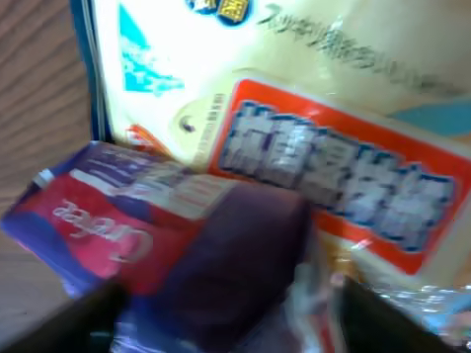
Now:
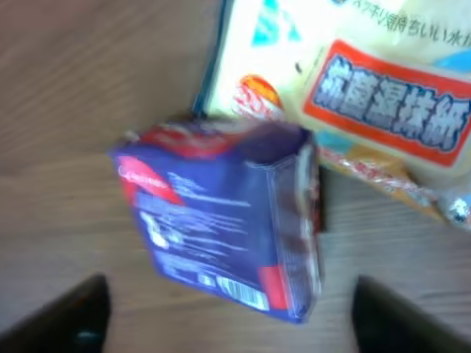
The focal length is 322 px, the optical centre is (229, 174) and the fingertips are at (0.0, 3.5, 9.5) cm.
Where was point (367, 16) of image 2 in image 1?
[289, 37]
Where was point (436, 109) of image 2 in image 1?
[399, 186]
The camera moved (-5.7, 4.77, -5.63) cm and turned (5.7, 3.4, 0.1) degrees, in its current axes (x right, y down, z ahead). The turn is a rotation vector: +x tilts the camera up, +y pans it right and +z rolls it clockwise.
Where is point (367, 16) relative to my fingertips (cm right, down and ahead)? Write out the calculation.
Same point in image 1: (289, 37)
Lens distortion: small
Corrected for the turn = (289, 37) rotated by (-5.7, -3.4, -0.1) degrees = (267, 74)
Parallax in x = 267 − 367 = -100 px
Pixels from centre = 267 − 229 = 38 px
Depth = (focal length × move right − pixels from centre × move ahead) / parallax = (322 × (-5.7) − 38 × (-5.63)) / (-100) = (-1835.4 − (-213.94)) / (-100) = -1621.46 / (-100) = 16.2 cm
Right of the camera ≈ 7.1 cm
Down from the camera ≈ -8.1 cm
Offset = (right, down, depth) − fingertips = (7.1, -8.1, 16.2) − (0.0, 3.5, 9.5) = (7.1, -11.6, 6.7) cm
Is that point where the fingertips would close? no
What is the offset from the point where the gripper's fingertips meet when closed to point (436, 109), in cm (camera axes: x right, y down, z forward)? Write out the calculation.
Same point in image 1: (399, 186)
Lens distortion: small
Corrected for the turn = (399, 186) rotated by (-5.7, -3.4, -0.1) degrees = (377, 217)
Parallax in y = 217 − 109 = 108 px
Pixels from centre = 217 − 174 = 43 px
Depth = (focal length × move down − pixels from centre × move ahead) / parallax = (322 × 4.77 − 43 × (-5.63)) / 108 = (1535.94 − (-242.09)) / 108 = 1778.03 / 108 = 16.5 cm
Right of the camera ≈ 10.8 cm
Down from the camera ≈ -3.4 cm
Offset = (right, down, depth) − fingertips = (10.8, -3.4, 16.5) − (0.0, 3.5, 9.5) = (10.8, -6.9, 7.0) cm
Is that point where the fingertips would close? no
